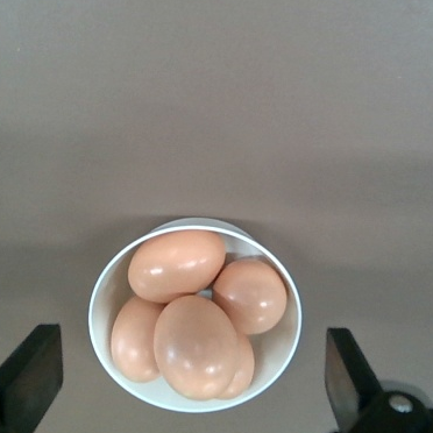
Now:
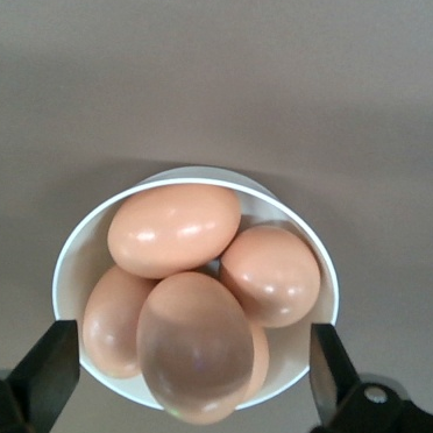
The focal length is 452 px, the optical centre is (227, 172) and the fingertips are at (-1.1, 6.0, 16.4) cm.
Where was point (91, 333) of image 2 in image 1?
[118, 348]
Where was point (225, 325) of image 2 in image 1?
[217, 331]
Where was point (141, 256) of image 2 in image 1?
[153, 286]
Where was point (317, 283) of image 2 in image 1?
[284, 299]
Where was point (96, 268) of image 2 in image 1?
[120, 298]
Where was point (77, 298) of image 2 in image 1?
[106, 322]
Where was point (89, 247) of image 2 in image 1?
[114, 283]
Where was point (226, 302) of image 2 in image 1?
[218, 317]
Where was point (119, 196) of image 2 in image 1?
[135, 242]
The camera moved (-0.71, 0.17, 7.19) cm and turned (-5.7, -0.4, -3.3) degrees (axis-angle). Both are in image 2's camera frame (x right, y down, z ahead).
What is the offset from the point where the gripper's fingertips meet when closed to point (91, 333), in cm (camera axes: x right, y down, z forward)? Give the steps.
Same point in image 1: (118, 348)
Lens distortion: small
Corrected for the turn = (118, 348) rotated by (5.7, 0.4, 3.3) degrees = (116, 292)
Disparity in y = 292 − 333 = -41 px
Pixels from centre = 292 − 172 = 120 px
Depth = (focal length × move down − pixels from centre × move ahead) / disparity = (452 × 0.17 − 120 × 7.19) / (-41) = (76.84 − 862.8) / (-41) = -785.96 / (-41) = 19.2 cm
Right of the camera = (x − centre x) × depth / focal length = (91 − 227) × 19.2 / 452 = -5.8 cm
Down from the camera = (y − centre y) × depth / focal length = (333 − 172) × 19.2 / 452 = 6.8 cm
Offset = (right, down, depth) − fingertips = (-5.8, 6.8, 19.2) − (-1.1, 6.0, 16.4) = (-4.7, 0.8, 2.8) cm
Would the fingertips close on that exact spot? no
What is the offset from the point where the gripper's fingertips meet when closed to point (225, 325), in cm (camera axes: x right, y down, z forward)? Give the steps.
Same point in image 1: (217, 331)
Lens distortion: small
Corrected for the turn = (217, 331) rotated by (5.7, 0.4, 3.3) degrees = (213, 281)
Disparity in y = 281 − 325 = -44 px
Pixels from centre = 281 − 172 = 109 px
Depth = (focal length × move down − pixels from centre × move ahead) / disparity = (452 × 0.17 − 109 × 7.19) / (-44) = (76.84 − 783.71) / (-44) = -706.87 / (-44) = 16.1 cm
Right of the camera = (x − centre x) × depth / focal length = (225 − 227) × 16.1 / 452 = -0.1 cm
Down from the camera = (y − centre y) × depth / focal length = (325 − 172) × 16.1 / 452 = 5.4 cm
Offset = (right, down, depth) − fingertips = (-0.1, 5.4, 16.1) − (-1.1, 6.0, 16.4) = (1.0, -0.6, -0.3) cm
Would the fingertips close on that exact spot? yes
